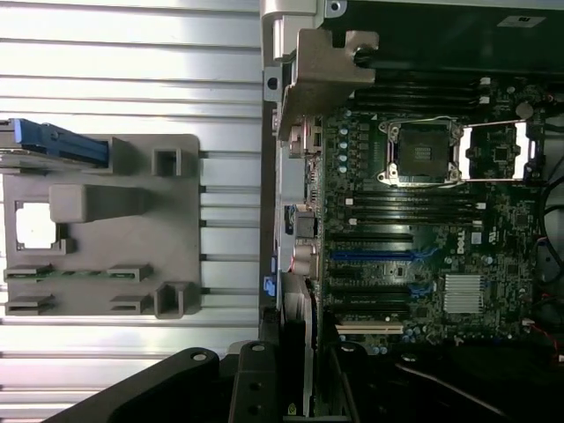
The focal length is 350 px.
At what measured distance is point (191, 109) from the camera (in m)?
0.396

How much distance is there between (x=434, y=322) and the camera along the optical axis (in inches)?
15.70

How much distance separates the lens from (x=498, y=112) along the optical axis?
1.271ft

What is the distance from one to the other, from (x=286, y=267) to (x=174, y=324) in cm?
23.5

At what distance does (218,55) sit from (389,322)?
0.361 meters

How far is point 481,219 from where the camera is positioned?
388 mm

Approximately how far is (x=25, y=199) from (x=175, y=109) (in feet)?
0.633

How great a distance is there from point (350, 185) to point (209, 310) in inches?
8.64

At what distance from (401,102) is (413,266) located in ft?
0.605

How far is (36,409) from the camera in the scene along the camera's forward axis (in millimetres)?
408

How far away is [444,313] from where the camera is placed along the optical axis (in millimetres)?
398

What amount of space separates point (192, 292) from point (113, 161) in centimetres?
16.5

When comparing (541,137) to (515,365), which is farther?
(541,137)

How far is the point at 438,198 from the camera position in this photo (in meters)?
0.389

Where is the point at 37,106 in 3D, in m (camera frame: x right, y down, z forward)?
(-0.278, -0.125, 0.391)

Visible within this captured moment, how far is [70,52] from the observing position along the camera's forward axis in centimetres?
38.9

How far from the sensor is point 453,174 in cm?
38.4

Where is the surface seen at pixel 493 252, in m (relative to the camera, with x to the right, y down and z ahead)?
(0.245, 0.043, 0.396)

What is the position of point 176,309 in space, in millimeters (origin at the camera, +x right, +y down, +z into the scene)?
(-113, 102, 373)

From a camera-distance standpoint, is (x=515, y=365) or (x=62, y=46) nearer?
(x=515, y=365)
